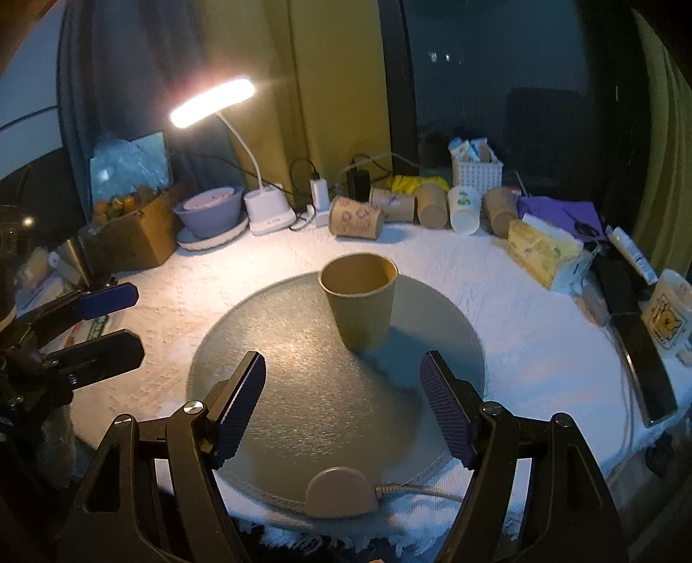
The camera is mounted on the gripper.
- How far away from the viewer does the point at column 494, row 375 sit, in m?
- About 0.211 meters
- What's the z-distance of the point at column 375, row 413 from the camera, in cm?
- About 20.2 centimeters
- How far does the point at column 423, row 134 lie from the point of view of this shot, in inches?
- About 21.7 inches
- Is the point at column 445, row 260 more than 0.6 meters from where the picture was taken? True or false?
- False
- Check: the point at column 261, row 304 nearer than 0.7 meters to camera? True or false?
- True
